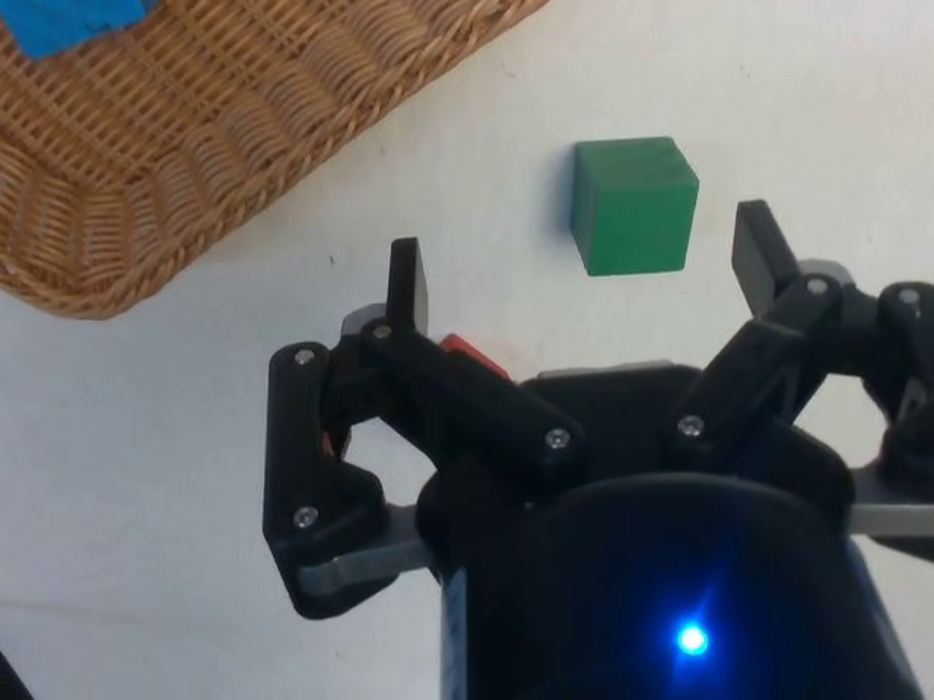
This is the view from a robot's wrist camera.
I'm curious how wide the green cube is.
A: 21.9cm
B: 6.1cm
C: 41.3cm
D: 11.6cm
B
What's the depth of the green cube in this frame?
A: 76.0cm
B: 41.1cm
B
